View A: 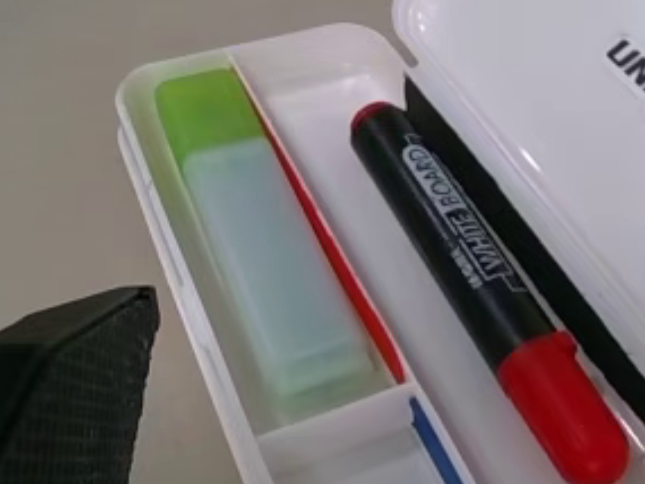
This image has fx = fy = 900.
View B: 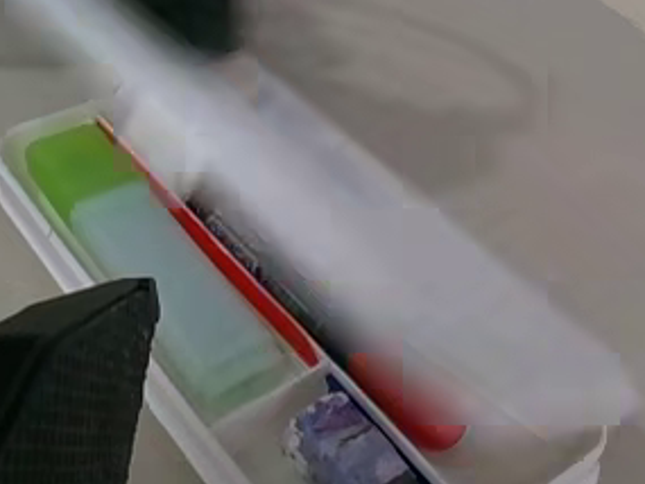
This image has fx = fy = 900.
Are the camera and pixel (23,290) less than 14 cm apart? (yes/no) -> No
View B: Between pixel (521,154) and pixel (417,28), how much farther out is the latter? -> 6 cm
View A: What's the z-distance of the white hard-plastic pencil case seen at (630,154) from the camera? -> 21 cm
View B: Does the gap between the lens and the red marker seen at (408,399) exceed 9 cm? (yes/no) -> Yes
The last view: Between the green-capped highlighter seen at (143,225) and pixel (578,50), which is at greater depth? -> Pixel (578,50)
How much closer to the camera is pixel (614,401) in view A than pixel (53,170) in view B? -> 7 cm
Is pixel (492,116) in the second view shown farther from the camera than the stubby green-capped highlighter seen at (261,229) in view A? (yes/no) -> Yes
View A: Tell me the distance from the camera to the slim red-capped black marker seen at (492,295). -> 21 cm
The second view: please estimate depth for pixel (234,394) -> 22 cm
